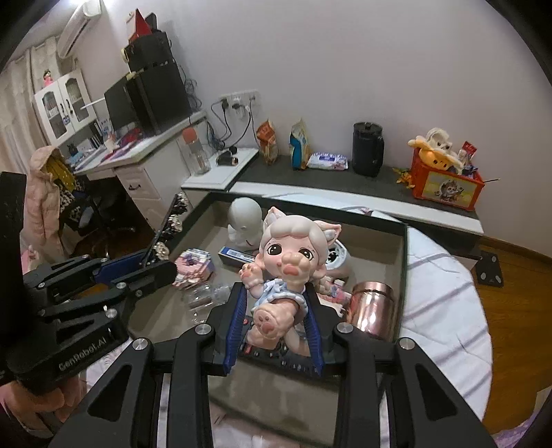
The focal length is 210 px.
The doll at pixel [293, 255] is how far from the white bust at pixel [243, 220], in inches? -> Roughly 6.3 inches
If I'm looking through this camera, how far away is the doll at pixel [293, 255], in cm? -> Roughly 10.4 centimeters
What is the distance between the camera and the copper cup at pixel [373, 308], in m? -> Roughly 0.167 meters
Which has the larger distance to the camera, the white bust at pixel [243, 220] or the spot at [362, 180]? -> The spot at [362, 180]
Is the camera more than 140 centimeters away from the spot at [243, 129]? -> No
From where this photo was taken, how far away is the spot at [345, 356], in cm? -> Roughly 6.4 centimeters
